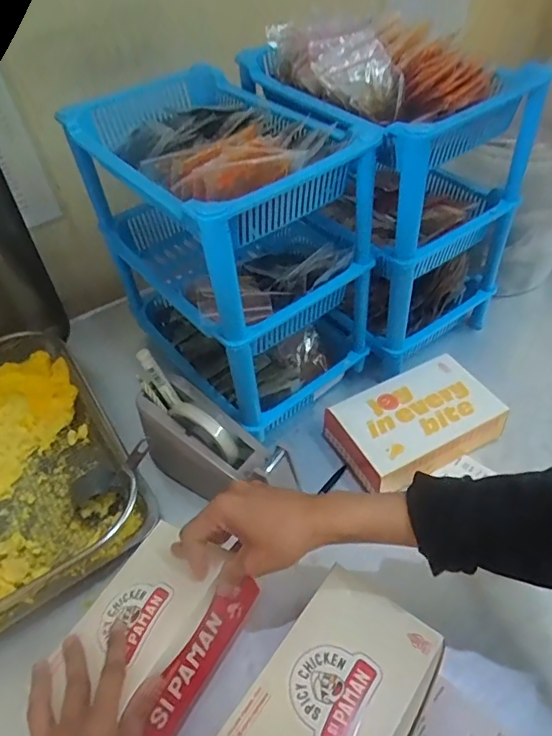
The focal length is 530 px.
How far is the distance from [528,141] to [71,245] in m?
0.623

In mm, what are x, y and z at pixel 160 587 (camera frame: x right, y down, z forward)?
(-101, 193, 468)

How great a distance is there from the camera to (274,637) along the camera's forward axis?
1.687 ft

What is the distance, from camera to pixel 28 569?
0.559m

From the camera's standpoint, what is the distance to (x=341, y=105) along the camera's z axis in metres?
0.531

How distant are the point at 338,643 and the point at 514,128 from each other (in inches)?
20.66

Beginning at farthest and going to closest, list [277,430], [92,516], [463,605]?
[277,430] > [92,516] > [463,605]

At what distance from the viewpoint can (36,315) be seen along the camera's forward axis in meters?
0.815

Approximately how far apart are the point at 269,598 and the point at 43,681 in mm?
206

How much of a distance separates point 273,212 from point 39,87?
0.417 m

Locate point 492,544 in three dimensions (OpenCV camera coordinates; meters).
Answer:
(0.156, 0.128, 0.381)

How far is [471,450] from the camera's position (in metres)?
0.631

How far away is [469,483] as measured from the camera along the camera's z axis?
1.323 feet

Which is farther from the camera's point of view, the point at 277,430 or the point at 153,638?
the point at 277,430

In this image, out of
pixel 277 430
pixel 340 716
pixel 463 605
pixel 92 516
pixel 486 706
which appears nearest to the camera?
pixel 340 716

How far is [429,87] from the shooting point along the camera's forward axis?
52.6 centimetres

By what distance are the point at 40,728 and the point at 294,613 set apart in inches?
9.19

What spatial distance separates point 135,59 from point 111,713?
75.5 cm

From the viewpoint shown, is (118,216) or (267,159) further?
(118,216)

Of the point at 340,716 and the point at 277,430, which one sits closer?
the point at 340,716

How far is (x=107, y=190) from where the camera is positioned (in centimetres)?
64.5

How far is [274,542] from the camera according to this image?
41.5 centimetres

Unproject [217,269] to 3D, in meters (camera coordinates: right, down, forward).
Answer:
(-0.050, -0.084, 0.458)
